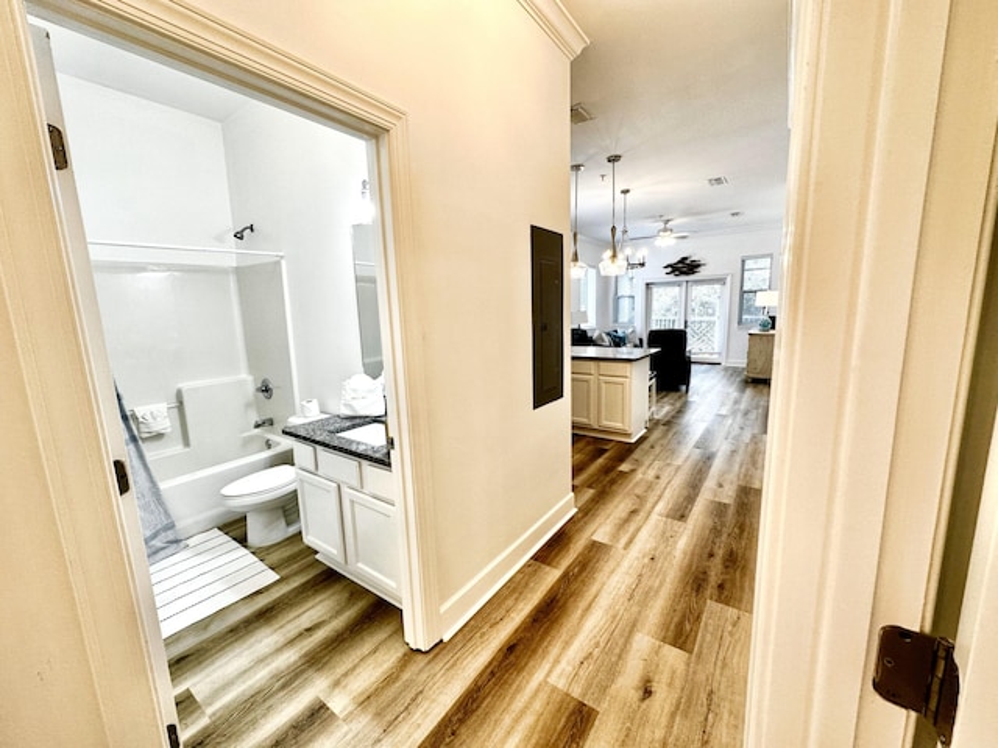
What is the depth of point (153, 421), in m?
2.943
